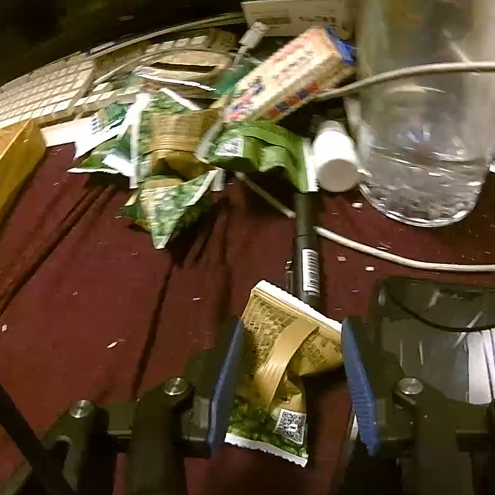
To move the phone farther from the middle of the picture, which way would it have to go, left or right?
(A) right (B) left
Answer: (A)
After a vertical flip of this frame, where would the white bottle seen at column 333, row 156 appear: right or left?
(A) left (B) right
Answer: (B)
The white bottle seen at column 333, row 156 should sit in the middle of the final image. Trimming is not allowed, only adding canvas: which side, left or right?
(A) left (B) right
Answer: (B)
For a viewer looking at a mirror reflection of this photo, which item sits on the left-hand side, the phone or the cracker pack?
(A) the phone (B) the cracker pack
Answer: (A)
If y increases upward from the bottom of the image, is the y of the white bottle seen at column 333, row 156 minus the y of the phone positive or negative?
(A) positive (B) negative
Answer: (A)
